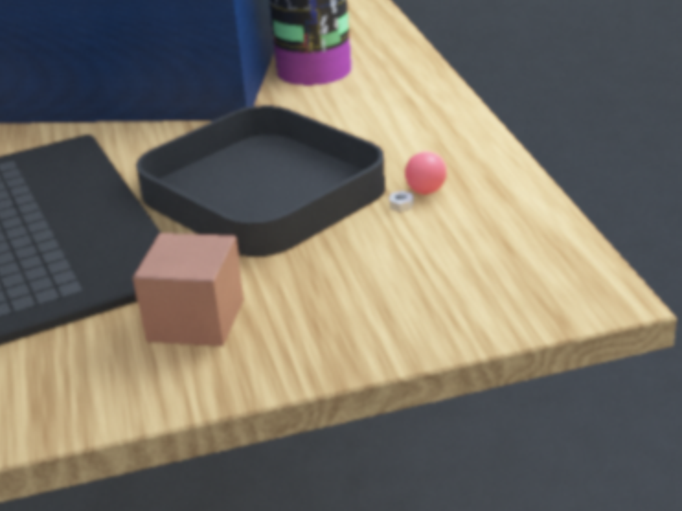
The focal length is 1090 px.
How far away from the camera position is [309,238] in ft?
3.138

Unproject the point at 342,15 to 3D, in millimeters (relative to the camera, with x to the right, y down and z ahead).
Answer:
(2, -267, 1207)

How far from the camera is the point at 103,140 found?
45.16 inches

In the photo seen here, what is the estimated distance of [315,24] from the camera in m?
1.191

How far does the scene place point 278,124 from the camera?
3.664 ft

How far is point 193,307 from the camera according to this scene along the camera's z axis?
818 mm

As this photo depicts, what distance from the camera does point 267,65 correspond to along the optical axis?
1274mm

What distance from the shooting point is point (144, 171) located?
1.008 m

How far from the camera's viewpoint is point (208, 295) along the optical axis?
80.9cm

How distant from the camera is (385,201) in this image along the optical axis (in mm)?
1003
